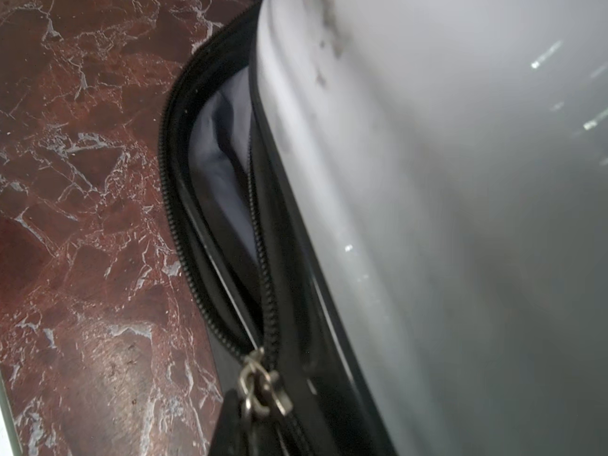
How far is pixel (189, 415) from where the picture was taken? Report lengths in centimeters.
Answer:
Somewhere near 18.4 cm.
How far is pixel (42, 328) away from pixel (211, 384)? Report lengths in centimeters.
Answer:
They're about 12.4 cm apart.
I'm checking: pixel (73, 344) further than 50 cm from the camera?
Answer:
no
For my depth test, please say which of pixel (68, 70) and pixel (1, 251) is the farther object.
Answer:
The farther one is pixel (68, 70).
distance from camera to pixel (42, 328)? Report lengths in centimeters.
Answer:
Its depth is about 18.7 cm.
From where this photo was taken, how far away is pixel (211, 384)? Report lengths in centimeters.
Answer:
I'd say 19.2 cm.
